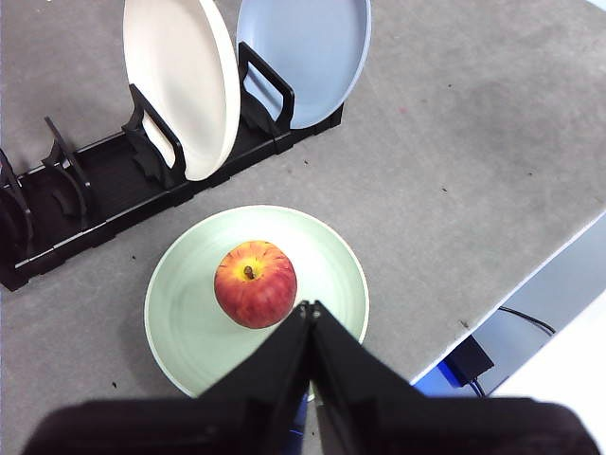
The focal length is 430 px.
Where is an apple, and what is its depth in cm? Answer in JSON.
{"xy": [256, 282], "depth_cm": 35.5}
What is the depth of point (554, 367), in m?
0.41
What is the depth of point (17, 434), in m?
0.34
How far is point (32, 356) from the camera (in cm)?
37.4
